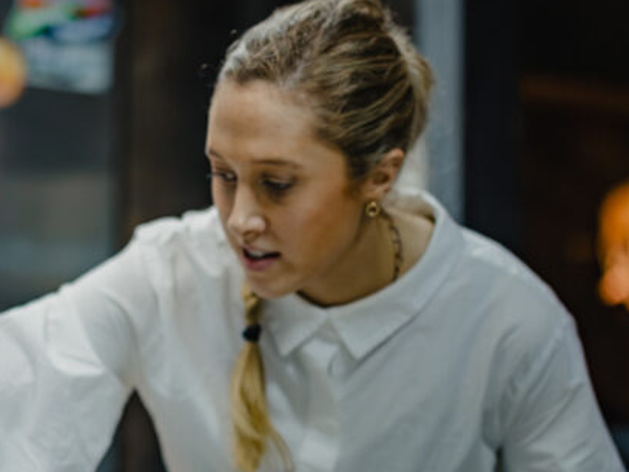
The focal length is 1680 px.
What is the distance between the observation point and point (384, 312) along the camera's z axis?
74.4 inches

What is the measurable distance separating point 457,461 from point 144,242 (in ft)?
1.52

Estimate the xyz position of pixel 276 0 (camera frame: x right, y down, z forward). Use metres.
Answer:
(-0.08, -0.51, 3.66)

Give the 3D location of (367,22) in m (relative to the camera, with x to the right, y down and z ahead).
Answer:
(0.06, -0.24, 1.94)

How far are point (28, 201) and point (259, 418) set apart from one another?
64.5 inches

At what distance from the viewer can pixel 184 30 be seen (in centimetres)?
368

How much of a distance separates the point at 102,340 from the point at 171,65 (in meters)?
1.80

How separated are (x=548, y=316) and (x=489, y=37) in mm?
1216

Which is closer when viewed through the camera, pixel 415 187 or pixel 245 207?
pixel 245 207

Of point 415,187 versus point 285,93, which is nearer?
point 285,93

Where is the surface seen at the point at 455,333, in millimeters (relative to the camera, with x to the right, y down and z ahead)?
(157, 110, 1885)

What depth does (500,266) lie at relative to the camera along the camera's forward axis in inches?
76.2

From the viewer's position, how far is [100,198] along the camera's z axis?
3506 mm

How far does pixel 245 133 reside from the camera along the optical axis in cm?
179

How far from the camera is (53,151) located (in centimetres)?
345

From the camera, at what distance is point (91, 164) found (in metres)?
3.50

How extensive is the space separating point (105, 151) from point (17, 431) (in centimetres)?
175

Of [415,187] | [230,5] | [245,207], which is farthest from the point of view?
[230,5]

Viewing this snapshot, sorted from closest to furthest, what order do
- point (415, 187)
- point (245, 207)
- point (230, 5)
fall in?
point (245, 207) < point (415, 187) < point (230, 5)

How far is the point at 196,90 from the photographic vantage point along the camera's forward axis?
3.65 meters

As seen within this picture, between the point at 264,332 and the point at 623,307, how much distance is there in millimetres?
3101

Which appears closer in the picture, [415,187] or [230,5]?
[415,187]

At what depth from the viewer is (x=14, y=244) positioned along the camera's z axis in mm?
3386
